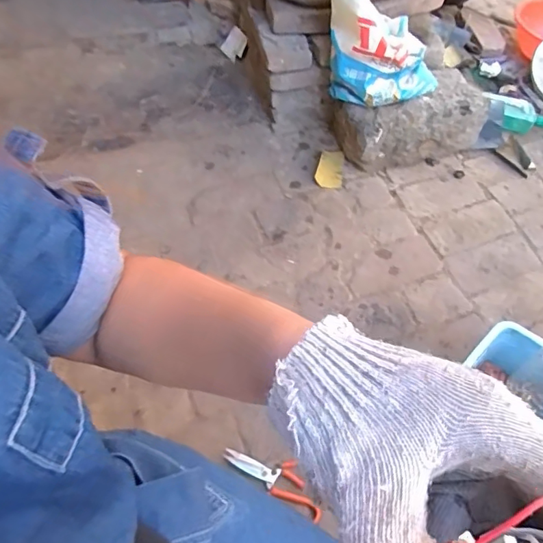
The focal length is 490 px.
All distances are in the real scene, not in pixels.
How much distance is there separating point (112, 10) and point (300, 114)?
722mm

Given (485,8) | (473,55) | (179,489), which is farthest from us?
(485,8)

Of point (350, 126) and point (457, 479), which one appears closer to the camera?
point (457, 479)

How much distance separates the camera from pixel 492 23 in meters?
1.674

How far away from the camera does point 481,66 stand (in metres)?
1.505

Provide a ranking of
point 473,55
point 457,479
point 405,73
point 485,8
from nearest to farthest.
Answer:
point 457,479, point 405,73, point 473,55, point 485,8

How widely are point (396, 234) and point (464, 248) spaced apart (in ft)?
0.552

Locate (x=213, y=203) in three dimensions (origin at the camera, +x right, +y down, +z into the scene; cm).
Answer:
(-13.0, -17.3, 126.8)

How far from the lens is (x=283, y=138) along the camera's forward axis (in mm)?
1396

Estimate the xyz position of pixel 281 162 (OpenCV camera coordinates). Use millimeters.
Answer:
(41, -301, 1358)

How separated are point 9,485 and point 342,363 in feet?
0.511

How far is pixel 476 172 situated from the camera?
1.294m

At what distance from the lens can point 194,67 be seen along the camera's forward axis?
5.535 feet

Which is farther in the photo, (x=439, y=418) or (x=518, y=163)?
(x=518, y=163)

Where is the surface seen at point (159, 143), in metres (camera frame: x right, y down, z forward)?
(-0.290, -0.353, 1.411)

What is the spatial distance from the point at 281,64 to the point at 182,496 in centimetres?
108.4

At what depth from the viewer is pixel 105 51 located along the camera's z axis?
1.659 meters

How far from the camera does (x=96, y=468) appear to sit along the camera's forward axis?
0.909ft

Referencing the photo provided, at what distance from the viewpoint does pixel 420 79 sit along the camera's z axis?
1.184 metres

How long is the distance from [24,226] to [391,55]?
1002 mm

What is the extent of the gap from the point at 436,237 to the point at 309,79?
537mm

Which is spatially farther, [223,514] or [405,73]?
[405,73]

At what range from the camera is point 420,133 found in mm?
1210
